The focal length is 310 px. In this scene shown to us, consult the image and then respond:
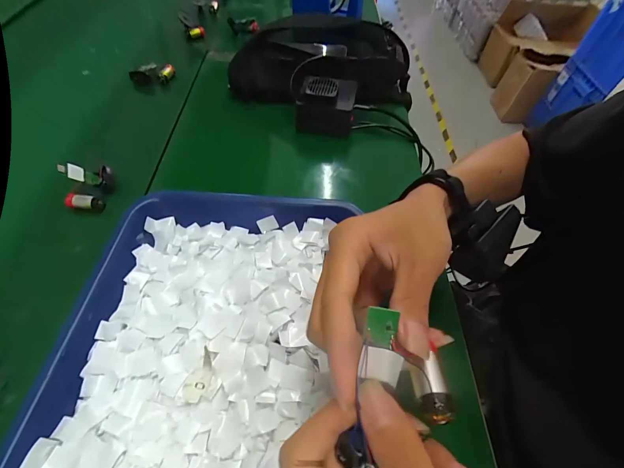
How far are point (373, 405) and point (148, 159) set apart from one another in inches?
23.76

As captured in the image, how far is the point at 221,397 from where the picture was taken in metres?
0.236

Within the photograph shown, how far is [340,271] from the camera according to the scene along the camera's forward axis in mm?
163

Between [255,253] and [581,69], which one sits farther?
[581,69]

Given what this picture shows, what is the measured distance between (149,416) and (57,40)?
1.953ft

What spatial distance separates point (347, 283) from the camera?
0.518ft

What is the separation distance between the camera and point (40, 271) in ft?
1.041

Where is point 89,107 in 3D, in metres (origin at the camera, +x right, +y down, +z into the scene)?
(-0.386, -0.220, 0.535)

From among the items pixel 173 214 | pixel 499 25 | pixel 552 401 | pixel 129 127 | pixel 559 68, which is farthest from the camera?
pixel 499 25

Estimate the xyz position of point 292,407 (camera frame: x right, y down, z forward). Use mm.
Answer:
(-15, 132, 234)

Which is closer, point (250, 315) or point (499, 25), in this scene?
point (250, 315)

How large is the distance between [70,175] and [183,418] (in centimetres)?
29.2

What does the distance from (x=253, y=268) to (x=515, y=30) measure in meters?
2.445

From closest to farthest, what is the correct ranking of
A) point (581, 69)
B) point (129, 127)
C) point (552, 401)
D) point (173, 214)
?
point (552, 401) → point (173, 214) → point (129, 127) → point (581, 69)

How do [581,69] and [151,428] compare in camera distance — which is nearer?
[151,428]

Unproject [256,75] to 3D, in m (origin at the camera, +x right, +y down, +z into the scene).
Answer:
(-0.085, -0.243, 0.473)

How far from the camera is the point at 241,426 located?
22.6 centimetres

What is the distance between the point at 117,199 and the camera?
1.240 feet

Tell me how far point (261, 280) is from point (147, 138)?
17.08 inches

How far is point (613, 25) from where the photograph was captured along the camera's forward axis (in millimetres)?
1252

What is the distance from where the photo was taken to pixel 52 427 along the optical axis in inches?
8.57

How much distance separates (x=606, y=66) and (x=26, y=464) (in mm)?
1956

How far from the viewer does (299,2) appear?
64.2 cm
